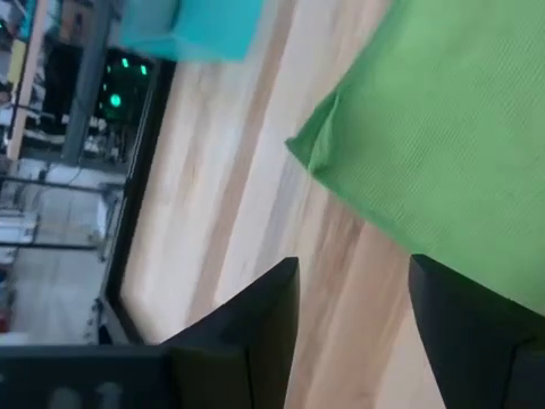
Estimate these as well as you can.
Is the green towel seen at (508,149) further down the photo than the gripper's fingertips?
no
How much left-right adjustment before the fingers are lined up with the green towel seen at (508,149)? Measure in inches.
right: 2.8 in
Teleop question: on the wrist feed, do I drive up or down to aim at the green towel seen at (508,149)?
up
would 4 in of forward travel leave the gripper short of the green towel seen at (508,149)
no
